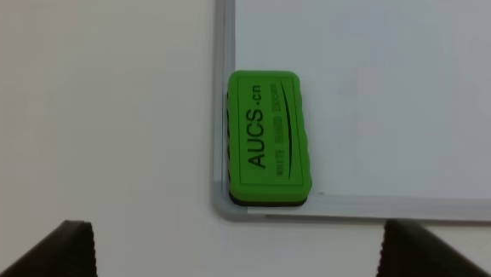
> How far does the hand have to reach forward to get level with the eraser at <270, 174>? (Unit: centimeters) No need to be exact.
The eraser at <270, 174>: 22 centimeters.
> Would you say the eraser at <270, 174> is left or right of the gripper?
I'm going with right.
